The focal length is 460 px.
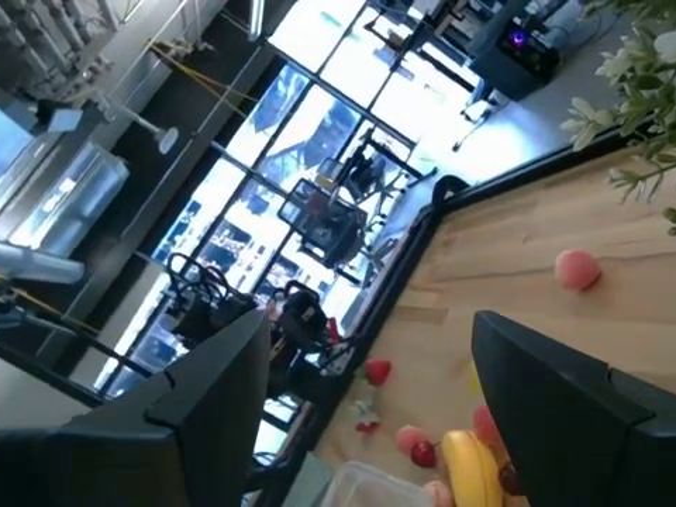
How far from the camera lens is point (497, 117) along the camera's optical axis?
13.100ft

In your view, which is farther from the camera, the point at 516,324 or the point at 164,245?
the point at 164,245

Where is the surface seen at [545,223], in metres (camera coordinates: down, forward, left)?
(-0.032, 0.489, -0.222)

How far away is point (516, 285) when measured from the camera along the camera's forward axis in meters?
0.47

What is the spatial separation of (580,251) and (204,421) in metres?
0.37

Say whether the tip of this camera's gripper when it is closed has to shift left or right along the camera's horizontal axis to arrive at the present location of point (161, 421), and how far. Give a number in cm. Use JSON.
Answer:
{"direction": "left", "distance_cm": 3.3}

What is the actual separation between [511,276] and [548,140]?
2.71 m

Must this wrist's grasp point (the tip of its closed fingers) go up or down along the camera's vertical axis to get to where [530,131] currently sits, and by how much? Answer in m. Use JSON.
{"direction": "up", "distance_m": 0.871}

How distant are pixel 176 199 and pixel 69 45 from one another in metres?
1.39

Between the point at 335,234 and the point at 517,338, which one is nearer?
the point at 517,338

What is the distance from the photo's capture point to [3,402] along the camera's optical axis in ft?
8.14

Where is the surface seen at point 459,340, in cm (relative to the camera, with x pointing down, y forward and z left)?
(9.6, 50.8, -13.5)

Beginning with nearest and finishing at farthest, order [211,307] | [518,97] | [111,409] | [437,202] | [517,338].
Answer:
[111,409]
[517,338]
[211,307]
[437,202]
[518,97]

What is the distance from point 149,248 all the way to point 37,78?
1516mm

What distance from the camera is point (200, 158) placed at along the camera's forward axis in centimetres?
399.5

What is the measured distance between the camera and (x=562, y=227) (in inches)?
17.95

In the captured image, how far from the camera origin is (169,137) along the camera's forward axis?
3.94 m

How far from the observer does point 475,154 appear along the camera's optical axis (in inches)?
153.11

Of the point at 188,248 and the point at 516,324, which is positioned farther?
the point at 188,248

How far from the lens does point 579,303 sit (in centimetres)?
36.9

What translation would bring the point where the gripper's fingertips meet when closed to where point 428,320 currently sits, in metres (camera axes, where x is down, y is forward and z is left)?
(0.071, 0.504, -0.110)

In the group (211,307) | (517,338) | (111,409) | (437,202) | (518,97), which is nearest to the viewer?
(111,409)

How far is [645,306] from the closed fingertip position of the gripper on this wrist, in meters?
0.28

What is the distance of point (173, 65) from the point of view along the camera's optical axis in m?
3.89

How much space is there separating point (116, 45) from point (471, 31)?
2675mm

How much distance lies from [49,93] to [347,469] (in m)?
3.45

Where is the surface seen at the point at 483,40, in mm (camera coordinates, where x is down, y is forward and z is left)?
(-1585, 3390, -1084)
